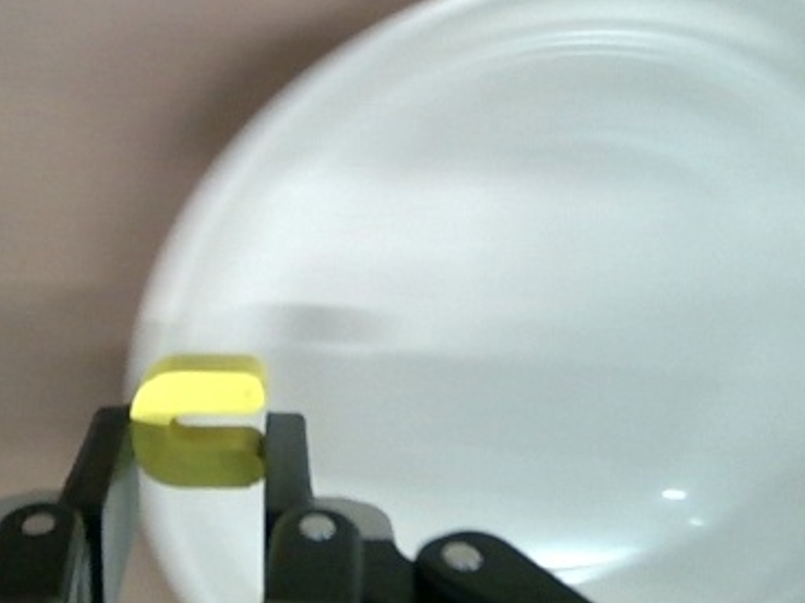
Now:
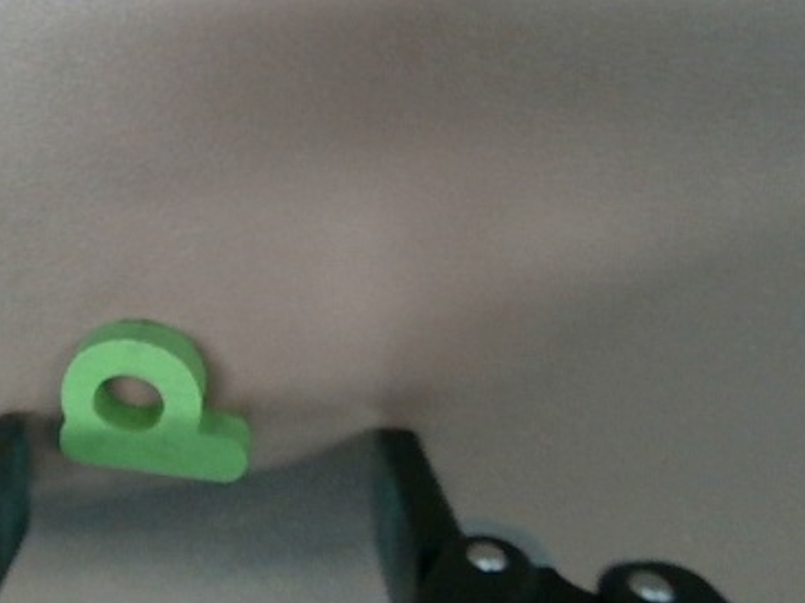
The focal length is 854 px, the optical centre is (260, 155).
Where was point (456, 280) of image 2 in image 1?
out of view
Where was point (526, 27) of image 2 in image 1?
out of view
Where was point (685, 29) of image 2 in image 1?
out of view
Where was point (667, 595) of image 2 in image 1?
on the gripper
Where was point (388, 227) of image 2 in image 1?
out of view
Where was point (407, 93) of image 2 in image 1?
out of view
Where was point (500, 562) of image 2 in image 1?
on the gripper
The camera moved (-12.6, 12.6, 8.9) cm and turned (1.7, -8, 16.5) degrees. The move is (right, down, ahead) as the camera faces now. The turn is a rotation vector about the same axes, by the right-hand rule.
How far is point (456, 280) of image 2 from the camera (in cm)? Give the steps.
In image 1: out of view, so can't triangulate
Depth ≈ 14.1 cm
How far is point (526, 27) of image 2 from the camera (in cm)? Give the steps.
In image 1: out of view, so can't triangulate
Depth ≈ 13.1 cm
